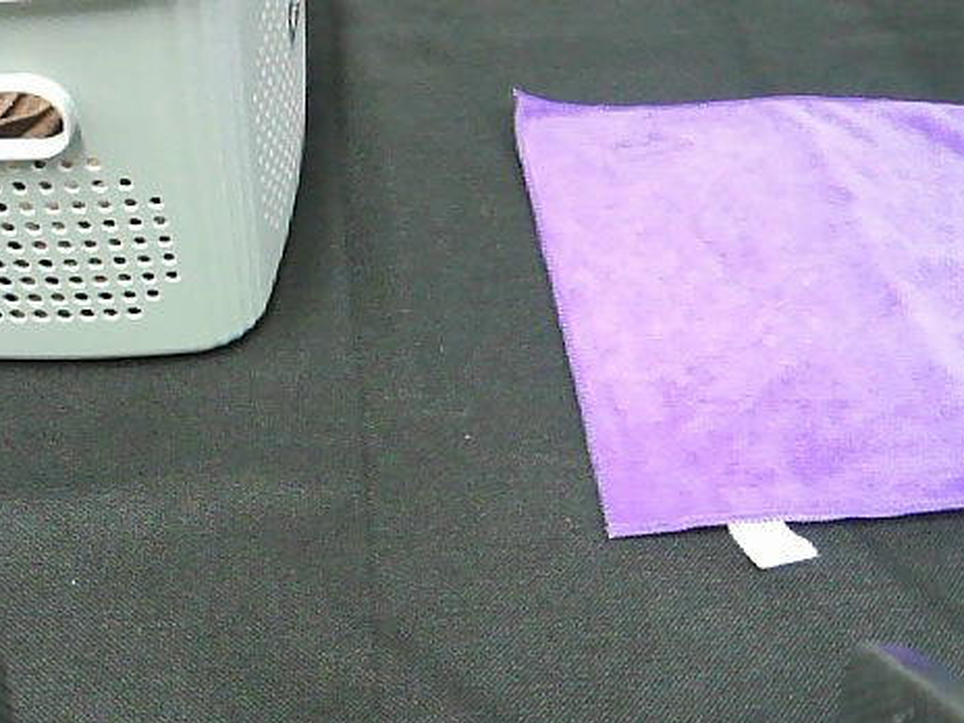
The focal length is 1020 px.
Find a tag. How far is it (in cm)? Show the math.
Position in the image: (773, 545)
Edge pixels: (738, 545), (813, 545)
Size in pixels = 813 − 738 = 75 px
Physical size ≈ 3.1 cm
Distance from the camera = focal length × physical size ÷ size in pixels = 1020 × 3.1 ÷ 75 = 42.2 cm
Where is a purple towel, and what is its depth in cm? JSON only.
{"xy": [825, 300], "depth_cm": 52.7}
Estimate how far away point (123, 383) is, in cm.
48.3
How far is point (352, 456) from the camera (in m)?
0.46
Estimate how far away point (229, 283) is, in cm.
46.6
